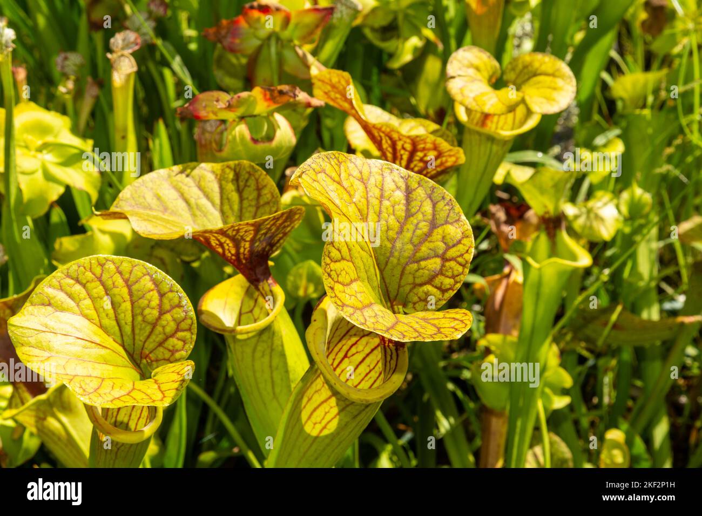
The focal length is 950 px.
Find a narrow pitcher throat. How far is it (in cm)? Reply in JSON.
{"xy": [121, 432], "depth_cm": 50.0}
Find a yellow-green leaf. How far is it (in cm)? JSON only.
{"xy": [212, 210], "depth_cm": 58.2}
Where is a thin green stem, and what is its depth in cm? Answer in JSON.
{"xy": [226, 424], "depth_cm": 64.3}
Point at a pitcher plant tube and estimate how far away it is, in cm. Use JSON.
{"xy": [372, 298], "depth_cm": 48.6}
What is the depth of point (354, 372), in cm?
56.4
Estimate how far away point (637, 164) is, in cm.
81.9
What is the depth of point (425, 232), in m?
0.514
